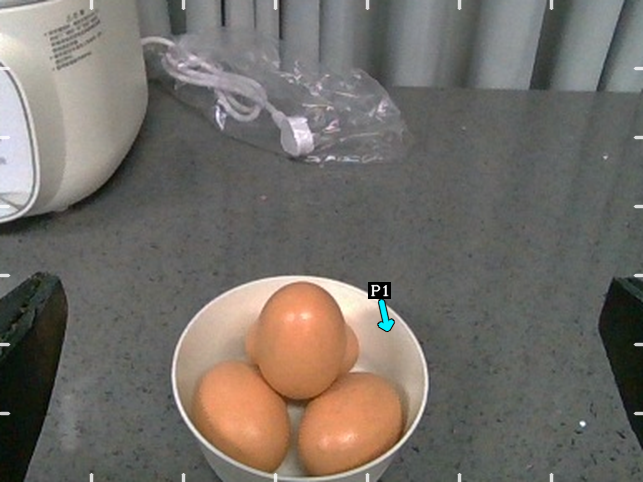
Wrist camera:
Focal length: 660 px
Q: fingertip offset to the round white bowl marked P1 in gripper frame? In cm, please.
5.2 cm to the right, then 17.9 cm down, then 17.0 cm forward
